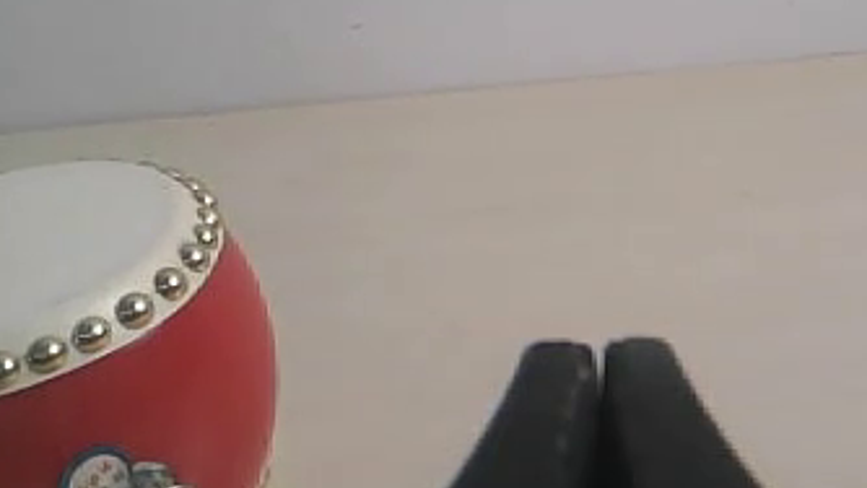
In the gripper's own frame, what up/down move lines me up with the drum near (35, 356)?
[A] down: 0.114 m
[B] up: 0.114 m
A

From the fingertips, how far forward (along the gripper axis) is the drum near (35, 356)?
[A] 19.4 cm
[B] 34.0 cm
A

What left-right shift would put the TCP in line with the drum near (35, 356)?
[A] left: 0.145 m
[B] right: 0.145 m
A

